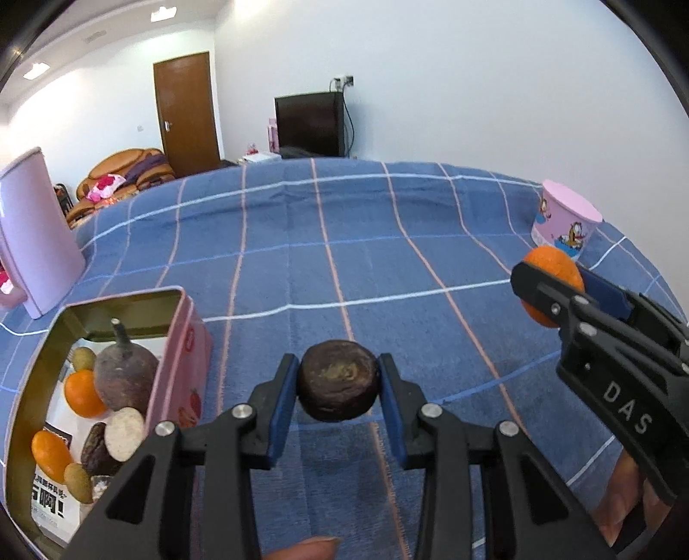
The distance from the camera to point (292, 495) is 0.10 m.
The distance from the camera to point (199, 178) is 0.29 m.
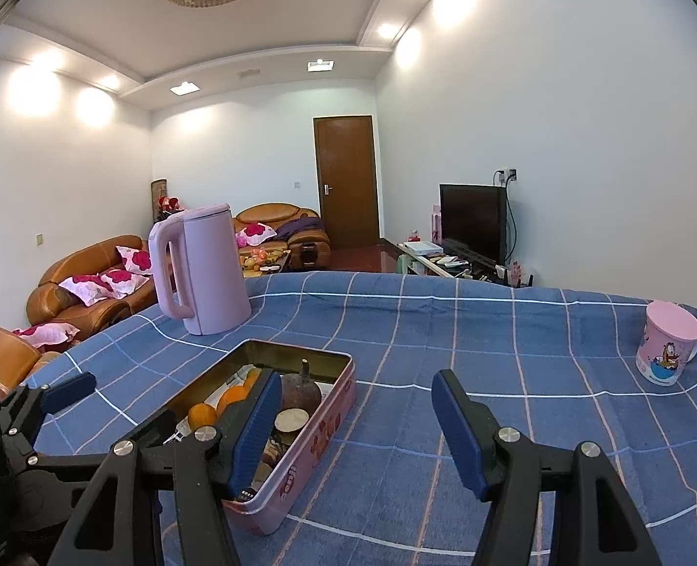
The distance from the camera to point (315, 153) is 4.07 m.
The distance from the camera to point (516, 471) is 0.06 m.
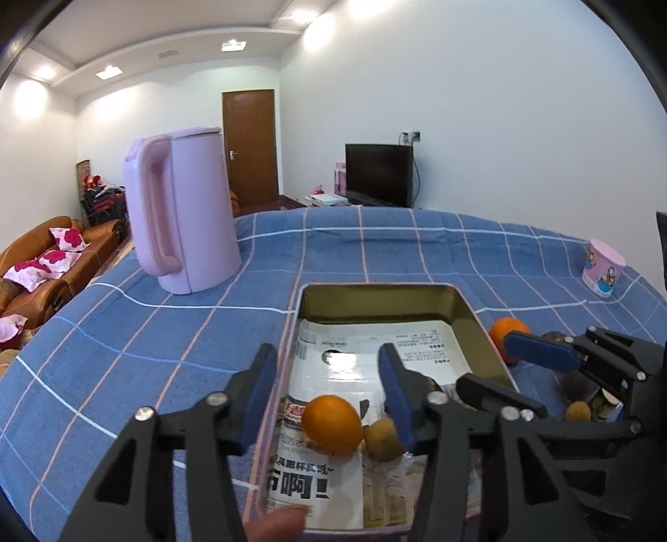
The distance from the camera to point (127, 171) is 0.18 m.
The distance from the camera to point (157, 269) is 0.24 m.
